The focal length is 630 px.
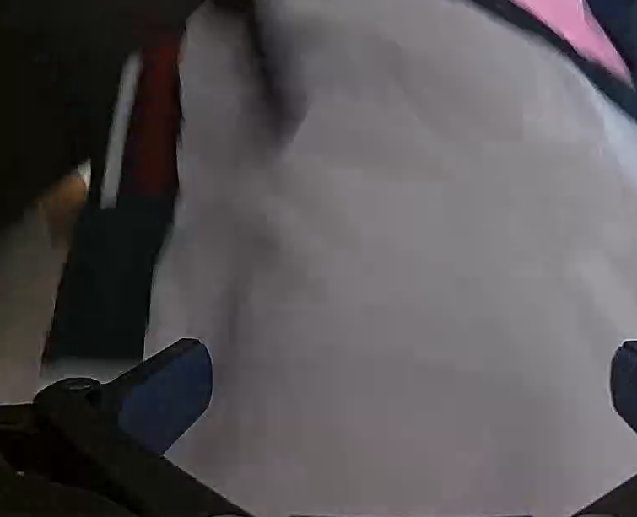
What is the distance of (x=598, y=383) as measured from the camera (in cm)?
22.0

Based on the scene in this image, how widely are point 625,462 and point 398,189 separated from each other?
13.5cm

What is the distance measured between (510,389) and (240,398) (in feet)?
0.273

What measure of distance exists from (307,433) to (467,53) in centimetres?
17.3

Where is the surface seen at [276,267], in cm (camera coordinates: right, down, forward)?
(-1.2, 0.3, 18.5)

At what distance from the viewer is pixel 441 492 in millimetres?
160

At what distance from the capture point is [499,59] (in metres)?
0.266

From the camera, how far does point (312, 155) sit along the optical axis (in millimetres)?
202

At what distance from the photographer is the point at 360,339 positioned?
6.85 inches

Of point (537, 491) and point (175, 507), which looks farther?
point (537, 491)

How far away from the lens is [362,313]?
7.00 inches

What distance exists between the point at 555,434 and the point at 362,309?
0.080m

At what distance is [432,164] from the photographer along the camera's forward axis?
0.690 feet

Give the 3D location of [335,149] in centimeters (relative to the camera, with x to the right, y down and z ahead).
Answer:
(0.5, -3.5, 20.3)

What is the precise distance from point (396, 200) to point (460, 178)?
0.030 m

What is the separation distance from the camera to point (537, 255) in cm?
22.5

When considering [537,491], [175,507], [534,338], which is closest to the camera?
[175,507]

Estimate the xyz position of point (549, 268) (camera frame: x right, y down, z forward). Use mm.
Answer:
(85, 5, 226)

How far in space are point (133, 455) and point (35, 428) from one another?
0.021 meters

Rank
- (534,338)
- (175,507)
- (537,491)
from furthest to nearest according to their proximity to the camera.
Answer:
(534,338)
(537,491)
(175,507)

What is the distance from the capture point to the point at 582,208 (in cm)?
25.8
